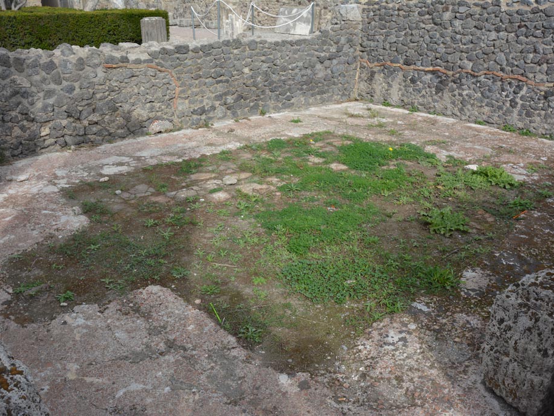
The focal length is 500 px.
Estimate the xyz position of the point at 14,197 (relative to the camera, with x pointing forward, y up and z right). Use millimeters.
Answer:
(5299, 113, -2720)

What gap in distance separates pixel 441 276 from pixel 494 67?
19.2ft

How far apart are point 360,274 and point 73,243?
247cm

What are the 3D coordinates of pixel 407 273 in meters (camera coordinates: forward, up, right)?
(3.95, -0.51, 1.03)

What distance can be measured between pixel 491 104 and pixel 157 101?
547cm

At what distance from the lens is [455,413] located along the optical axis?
8.53 ft

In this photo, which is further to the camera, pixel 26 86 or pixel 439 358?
pixel 26 86

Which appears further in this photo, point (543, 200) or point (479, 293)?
point (543, 200)

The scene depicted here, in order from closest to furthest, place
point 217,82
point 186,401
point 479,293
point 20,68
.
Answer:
point 186,401, point 479,293, point 20,68, point 217,82

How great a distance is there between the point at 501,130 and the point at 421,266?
5224 mm

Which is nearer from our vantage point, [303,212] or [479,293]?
[479,293]

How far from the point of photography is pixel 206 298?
3672mm

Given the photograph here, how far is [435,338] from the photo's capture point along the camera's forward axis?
126 inches

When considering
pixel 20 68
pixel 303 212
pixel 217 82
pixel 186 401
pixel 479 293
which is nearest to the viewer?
pixel 186 401

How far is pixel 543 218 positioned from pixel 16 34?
9.93 m

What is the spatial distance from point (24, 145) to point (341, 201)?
412 centimetres

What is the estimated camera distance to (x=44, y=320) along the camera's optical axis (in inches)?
134

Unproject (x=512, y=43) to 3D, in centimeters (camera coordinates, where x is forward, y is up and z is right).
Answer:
(802, 265, 379)

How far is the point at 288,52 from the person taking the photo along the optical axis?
29.7 ft

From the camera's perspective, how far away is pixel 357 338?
3.24 metres

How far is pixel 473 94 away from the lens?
860cm

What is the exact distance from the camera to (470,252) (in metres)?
4.28

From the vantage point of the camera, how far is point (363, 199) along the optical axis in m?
5.33
